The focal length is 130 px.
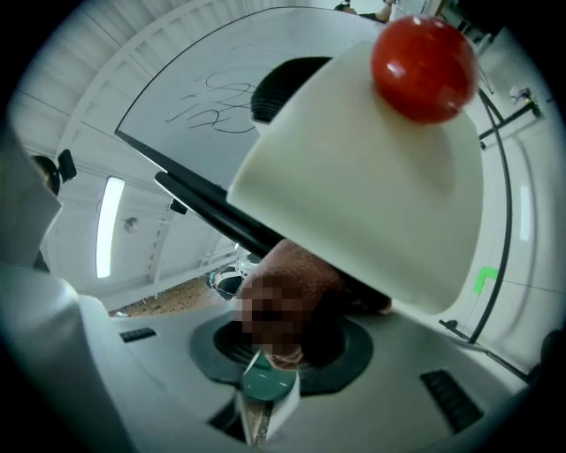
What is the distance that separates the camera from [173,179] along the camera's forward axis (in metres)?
0.145

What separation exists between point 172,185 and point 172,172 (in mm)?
19

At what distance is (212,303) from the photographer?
2.343 metres

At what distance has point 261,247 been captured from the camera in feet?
0.398

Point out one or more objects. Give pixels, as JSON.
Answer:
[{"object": "cream box", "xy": [371, 169]}, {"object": "cloth", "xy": [296, 275]}, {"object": "red ball", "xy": [424, 63]}]

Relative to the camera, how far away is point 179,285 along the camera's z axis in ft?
7.270

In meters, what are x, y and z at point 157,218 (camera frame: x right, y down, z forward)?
(-1.945, -0.087, 1.681)

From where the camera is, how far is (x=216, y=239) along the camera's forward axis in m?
3.566

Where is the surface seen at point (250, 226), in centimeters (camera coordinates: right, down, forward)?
(-2.8, 0.2, 12.5)

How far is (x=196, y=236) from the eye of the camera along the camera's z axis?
2784mm

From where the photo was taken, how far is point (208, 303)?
2269 millimetres

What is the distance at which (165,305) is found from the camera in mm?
1597

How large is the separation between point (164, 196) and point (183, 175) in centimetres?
225.3

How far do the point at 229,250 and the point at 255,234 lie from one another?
4.588 m
